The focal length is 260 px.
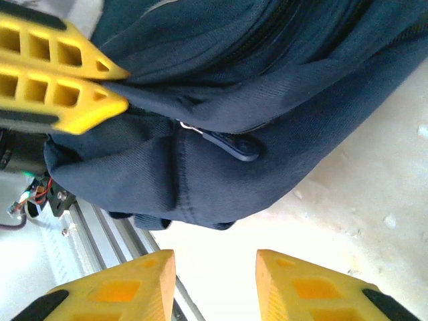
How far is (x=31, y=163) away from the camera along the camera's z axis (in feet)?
1.195

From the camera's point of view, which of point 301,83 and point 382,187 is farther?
point 382,187

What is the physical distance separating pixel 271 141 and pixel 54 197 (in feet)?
1.160

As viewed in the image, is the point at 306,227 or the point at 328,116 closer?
the point at 328,116

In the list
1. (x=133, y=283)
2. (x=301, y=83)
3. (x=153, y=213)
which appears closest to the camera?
(x=133, y=283)

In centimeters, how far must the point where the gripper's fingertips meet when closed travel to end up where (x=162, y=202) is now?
5.6

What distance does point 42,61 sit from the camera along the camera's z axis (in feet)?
0.389

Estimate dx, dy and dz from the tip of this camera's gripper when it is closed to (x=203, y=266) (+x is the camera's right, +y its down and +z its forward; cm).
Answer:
(-1.0, 4.9, 12.1)

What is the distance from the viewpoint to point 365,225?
15.6 cm

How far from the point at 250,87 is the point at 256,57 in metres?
0.028

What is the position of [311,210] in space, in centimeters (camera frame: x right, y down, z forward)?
(6.5, 3.1, 17.6)

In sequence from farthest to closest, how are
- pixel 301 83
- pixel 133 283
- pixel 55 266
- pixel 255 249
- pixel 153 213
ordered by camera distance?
pixel 55 266
pixel 255 249
pixel 153 213
pixel 301 83
pixel 133 283

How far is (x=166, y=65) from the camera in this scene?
0.426 ft

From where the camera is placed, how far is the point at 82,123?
13.1 cm

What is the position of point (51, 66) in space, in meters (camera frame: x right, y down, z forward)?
(-0.075, -0.044, 0.120)

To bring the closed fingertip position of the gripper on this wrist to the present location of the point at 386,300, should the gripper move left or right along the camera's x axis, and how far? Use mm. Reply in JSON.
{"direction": "right", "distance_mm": 39}

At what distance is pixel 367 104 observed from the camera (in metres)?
0.133

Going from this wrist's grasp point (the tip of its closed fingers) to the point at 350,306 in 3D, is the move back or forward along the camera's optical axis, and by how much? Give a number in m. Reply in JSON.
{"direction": "back", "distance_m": 0.035}

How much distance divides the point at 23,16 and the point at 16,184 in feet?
1.574

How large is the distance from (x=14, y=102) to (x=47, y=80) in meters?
0.016

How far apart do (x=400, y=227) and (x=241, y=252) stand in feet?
0.338

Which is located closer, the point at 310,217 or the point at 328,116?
the point at 328,116

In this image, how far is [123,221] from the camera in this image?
28.8 centimetres

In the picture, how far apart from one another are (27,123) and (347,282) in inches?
5.40

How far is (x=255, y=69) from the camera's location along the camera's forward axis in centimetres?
13.1

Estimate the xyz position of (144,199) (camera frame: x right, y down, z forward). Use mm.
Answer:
(-38, 20, 143)

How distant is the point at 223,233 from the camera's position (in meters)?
0.210
